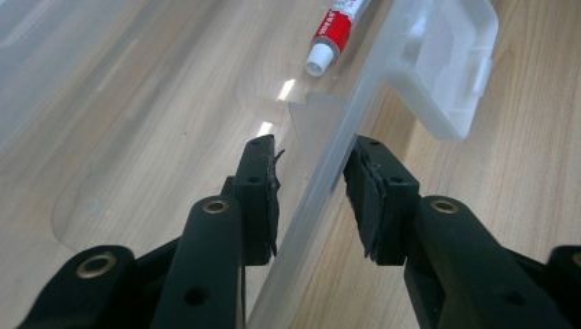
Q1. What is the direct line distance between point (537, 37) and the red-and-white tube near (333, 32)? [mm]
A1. 134 mm or so.

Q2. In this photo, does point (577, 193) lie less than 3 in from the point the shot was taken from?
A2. No

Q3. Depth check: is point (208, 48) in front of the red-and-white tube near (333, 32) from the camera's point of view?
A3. No

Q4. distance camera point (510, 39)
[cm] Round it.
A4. Its depth is about 20 cm.

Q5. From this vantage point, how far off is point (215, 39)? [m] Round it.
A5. The depth is 0.24 m.

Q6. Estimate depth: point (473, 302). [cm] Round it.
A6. It's about 5 cm away.

